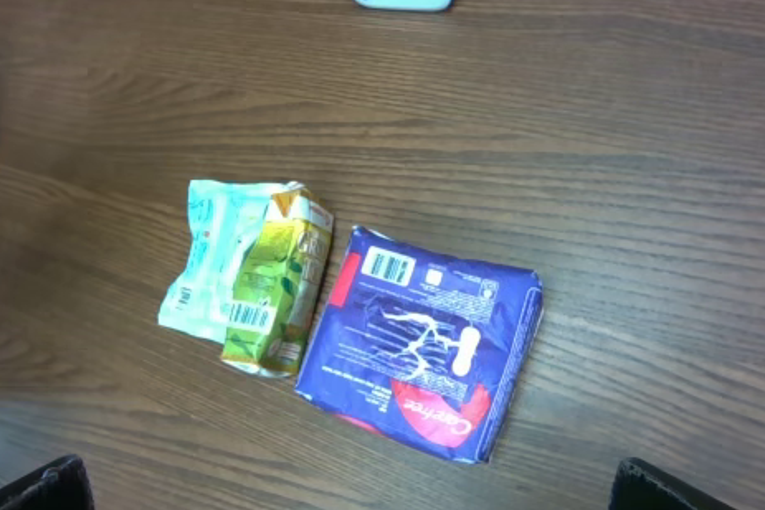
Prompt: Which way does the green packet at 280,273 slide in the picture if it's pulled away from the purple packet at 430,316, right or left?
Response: left

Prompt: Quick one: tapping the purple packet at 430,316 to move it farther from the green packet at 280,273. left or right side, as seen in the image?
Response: left

